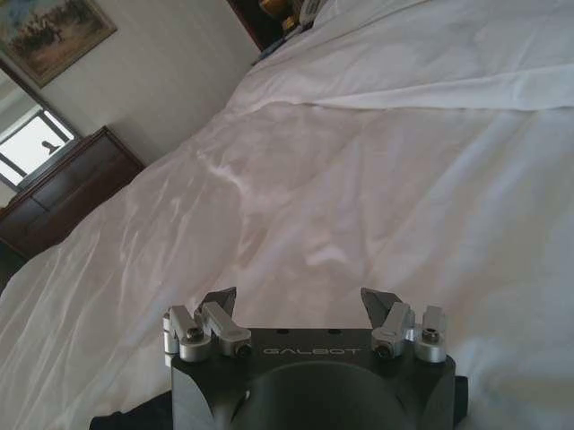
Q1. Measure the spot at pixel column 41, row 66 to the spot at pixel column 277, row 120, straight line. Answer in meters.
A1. 2.943 m

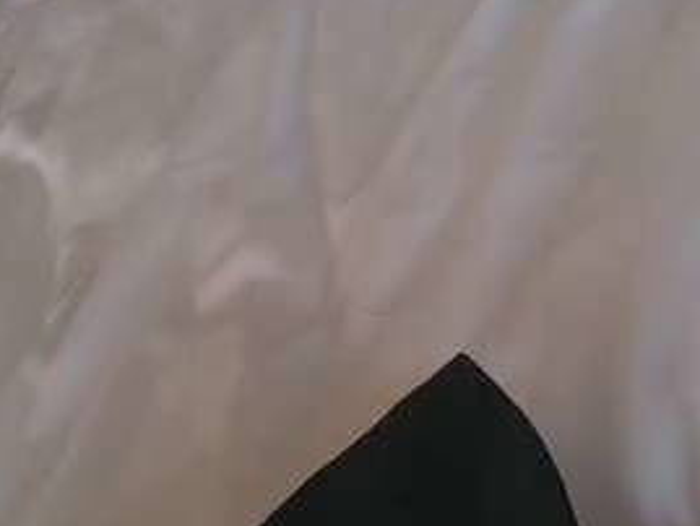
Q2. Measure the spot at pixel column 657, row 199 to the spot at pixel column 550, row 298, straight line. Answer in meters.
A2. 0.036 m

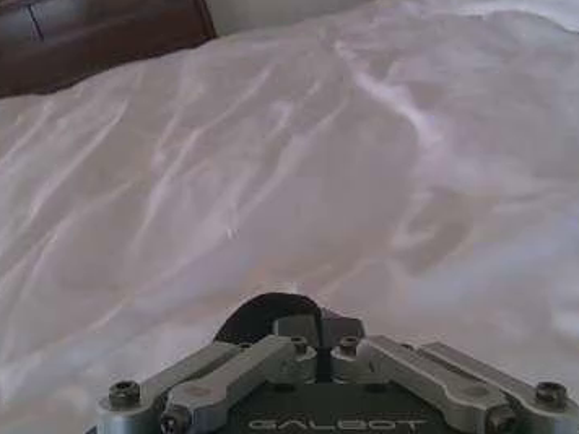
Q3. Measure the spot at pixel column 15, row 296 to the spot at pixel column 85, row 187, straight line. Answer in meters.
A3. 0.224 m

